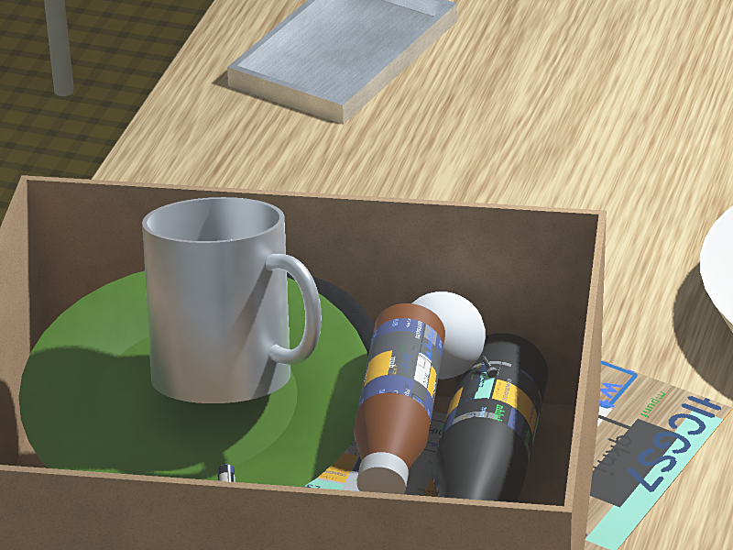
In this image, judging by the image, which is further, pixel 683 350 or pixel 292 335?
pixel 683 350

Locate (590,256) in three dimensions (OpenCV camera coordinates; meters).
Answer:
(0.151, -0.013, 1.844)

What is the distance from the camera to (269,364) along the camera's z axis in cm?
172.2

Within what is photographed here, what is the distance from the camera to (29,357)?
1783mm

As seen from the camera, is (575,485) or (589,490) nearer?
(575,485)

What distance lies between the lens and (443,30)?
2.32m

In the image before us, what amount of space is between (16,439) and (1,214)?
1801 mm

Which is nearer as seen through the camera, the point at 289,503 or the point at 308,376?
the point at 289,503

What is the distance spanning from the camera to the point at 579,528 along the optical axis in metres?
1.72

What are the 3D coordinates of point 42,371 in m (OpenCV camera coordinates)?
(-0.210, 0.063, 1.776)

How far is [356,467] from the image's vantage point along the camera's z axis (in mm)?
1843

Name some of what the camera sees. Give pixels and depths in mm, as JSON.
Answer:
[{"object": "mug", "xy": [223, 300], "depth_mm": 1692}, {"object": "tray", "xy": [339, 52], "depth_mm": 2299}]

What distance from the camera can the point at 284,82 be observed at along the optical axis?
7.336 ft

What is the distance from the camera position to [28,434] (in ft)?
5.69

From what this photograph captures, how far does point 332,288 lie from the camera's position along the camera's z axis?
181.6 centimetres

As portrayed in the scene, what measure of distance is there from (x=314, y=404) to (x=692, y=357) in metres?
0.34

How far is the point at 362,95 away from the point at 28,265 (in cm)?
43.4

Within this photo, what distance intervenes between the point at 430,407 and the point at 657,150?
0.55 metres
